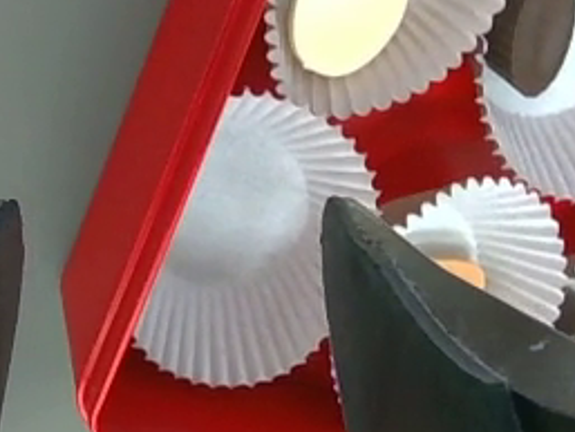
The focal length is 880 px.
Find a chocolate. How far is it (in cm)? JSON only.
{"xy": [533, 30], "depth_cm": 22.5}
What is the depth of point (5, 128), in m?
0.233
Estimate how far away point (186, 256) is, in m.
0.245
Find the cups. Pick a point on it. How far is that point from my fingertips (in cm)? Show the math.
Where the fingertips would meet: pixel (169, 221), depth ≈ 14.9 cm
Cups: pixel (242, 287), depth ≈ 24.5 cm
Forward = object depth − fingertip depth = 24.5 − 14.9 = 9.6 cm
Right of the fingertips ≈ 2.1 cm
Down from the fingertips ≈ 3.1 cm
Straight-line distance = √(forward² + right² + down²) = √(9.6² + 2.1² + 3.1²) = 10.3 cm
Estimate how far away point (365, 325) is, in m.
0.113
